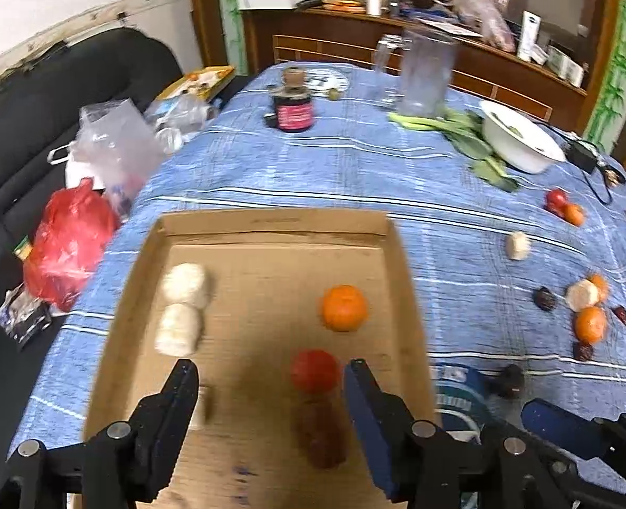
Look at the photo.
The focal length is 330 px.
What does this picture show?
A robot's black gripper fingers reach over a table with a blue cloth, where various foods and household items are laid out in and around an open container.
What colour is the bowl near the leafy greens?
The bowl is white.
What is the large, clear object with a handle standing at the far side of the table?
A clear pitcher or jug
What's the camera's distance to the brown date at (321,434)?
about 6.9 inches
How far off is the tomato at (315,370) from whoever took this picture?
about 7.4 inches
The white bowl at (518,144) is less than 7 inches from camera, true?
no
